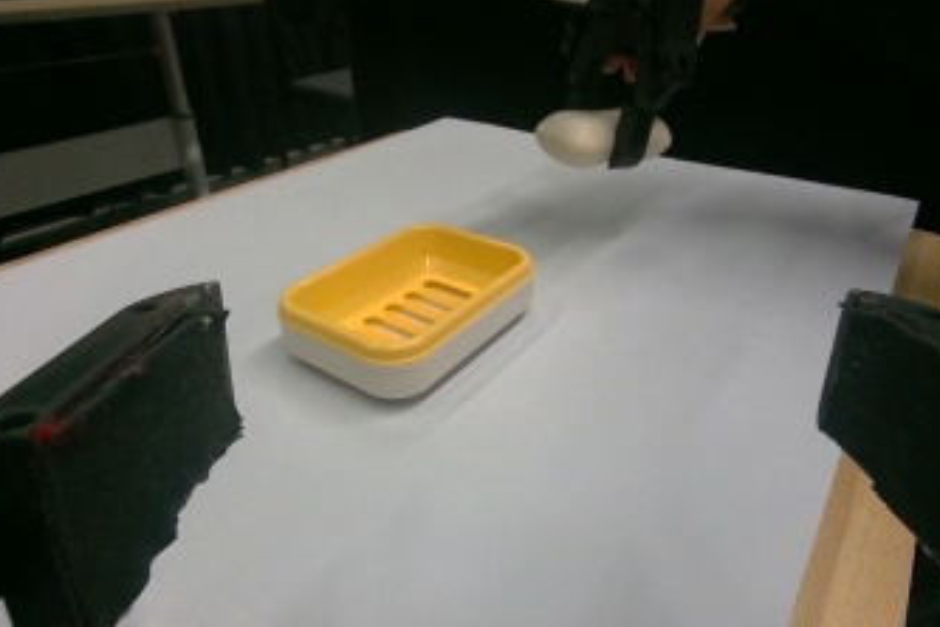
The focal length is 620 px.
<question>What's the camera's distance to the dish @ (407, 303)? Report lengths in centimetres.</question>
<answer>36.1</answer>
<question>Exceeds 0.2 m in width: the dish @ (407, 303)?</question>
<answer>nope</answer>
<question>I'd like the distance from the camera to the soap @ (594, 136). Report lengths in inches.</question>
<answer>15.0</answer>
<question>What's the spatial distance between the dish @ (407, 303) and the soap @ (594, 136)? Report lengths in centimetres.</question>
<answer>15.5</answer>
